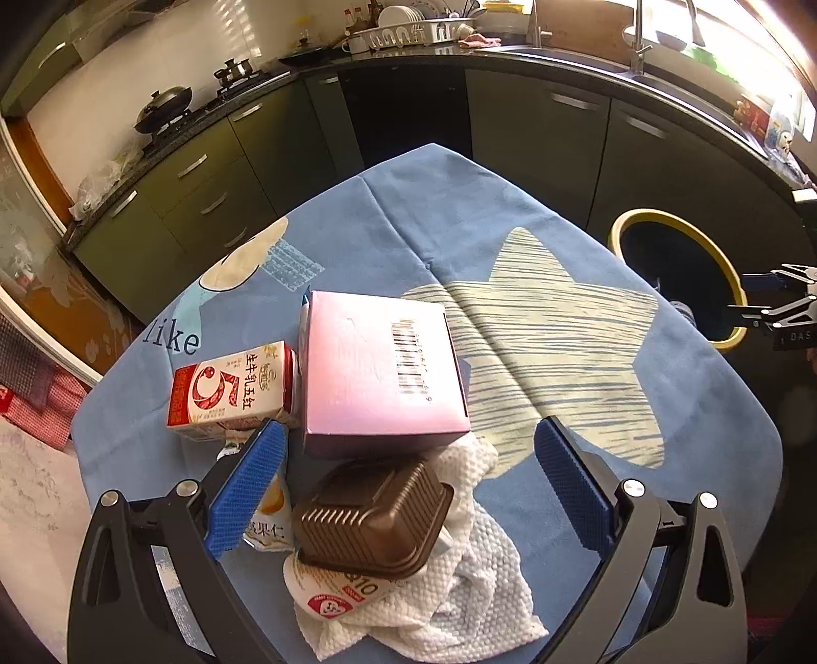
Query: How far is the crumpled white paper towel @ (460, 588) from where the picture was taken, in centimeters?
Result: about 14 cm
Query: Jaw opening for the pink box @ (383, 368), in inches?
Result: about 3 in
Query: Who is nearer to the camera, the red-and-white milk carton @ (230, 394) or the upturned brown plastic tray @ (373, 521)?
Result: the upturned brown plastic tray
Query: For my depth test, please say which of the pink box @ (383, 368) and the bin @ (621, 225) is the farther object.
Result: the bin
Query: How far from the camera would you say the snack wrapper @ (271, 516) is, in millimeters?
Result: about 155 mm
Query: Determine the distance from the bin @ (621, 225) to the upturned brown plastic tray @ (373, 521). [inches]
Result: about 17 in
